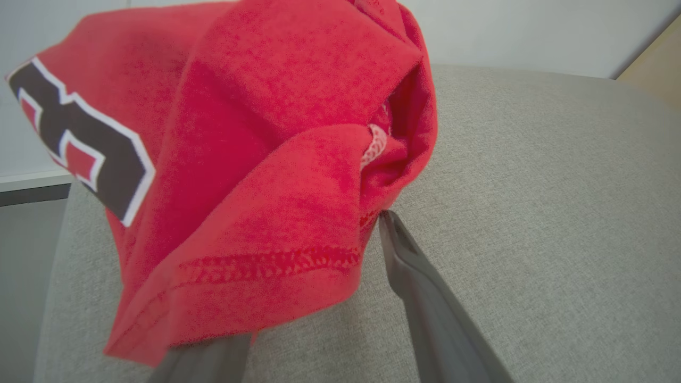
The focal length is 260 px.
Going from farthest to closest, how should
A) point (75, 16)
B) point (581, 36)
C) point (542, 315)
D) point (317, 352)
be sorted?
point (581, 36) → point (75, 16) → point (542, 315) → point (317, 352)

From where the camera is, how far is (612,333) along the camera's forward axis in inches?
4.60

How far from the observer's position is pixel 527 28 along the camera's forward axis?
442mm

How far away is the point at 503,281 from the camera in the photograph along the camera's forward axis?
13.0 centimetres

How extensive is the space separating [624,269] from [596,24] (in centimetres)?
60.0

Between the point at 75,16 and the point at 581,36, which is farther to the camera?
the point at 581,36

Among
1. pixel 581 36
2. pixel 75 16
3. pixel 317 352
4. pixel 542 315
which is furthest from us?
pixel 581 36

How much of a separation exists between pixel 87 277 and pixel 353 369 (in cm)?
13.0

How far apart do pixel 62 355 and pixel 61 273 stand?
0.132 ft

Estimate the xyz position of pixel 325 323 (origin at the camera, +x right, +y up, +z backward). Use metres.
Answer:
(-0.006, -0.046, -0.106)

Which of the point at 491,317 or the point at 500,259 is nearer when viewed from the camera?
the point at 491,317

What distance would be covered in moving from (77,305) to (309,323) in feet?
0.347

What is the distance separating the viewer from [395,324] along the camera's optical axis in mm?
110

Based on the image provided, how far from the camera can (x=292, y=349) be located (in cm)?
10.0

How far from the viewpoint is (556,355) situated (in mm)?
109

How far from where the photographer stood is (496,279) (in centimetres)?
12.9

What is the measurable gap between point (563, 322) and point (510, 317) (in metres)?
0.030

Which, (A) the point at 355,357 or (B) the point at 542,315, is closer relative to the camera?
(A) the point at 355,357

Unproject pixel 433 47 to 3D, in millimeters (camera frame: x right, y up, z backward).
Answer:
(159, 284, -435)

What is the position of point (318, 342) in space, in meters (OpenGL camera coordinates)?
(-0.009, -0.052, -0.102)

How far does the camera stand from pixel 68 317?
0.106 metres

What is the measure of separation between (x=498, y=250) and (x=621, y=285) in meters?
0.073

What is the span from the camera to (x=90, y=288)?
0.114m
